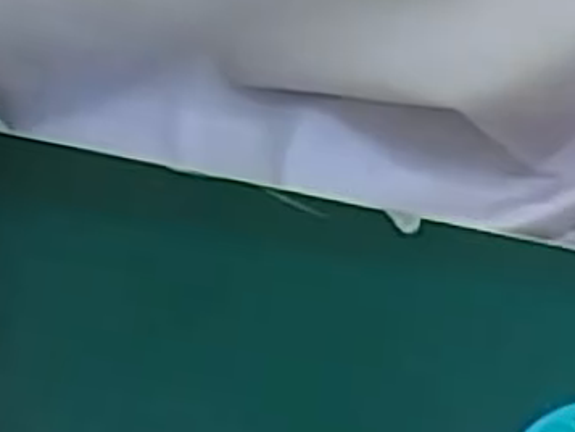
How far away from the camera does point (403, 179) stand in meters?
0.445

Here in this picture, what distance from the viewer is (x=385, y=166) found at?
17.41 inches

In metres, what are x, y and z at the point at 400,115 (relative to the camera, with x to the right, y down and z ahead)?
(0.045, -0.041, 0.442)

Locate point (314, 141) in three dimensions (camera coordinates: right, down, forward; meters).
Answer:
(0.011, -0.030, 0.435)

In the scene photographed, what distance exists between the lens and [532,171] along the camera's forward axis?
449 mm

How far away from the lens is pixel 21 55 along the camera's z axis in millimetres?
421

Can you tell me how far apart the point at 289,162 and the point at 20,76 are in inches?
4.25

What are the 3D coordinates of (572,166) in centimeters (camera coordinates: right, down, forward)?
(11.7, -2.0, 44.8)

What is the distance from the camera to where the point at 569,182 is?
0.448m

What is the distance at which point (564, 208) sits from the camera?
17.71 inches

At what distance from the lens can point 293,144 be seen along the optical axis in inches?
17.11

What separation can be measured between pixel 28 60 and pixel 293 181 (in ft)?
0.362

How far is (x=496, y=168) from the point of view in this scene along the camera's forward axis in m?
0.448

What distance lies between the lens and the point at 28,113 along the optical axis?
1.498 feet
